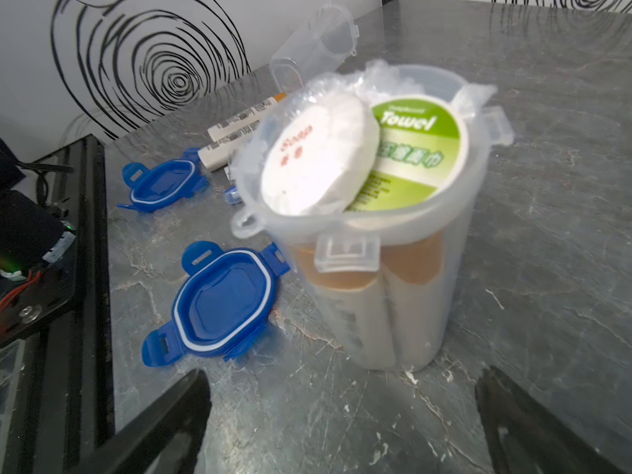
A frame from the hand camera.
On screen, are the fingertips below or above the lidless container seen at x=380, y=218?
below

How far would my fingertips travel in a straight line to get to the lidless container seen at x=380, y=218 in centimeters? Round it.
6

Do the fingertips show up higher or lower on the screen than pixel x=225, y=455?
higher

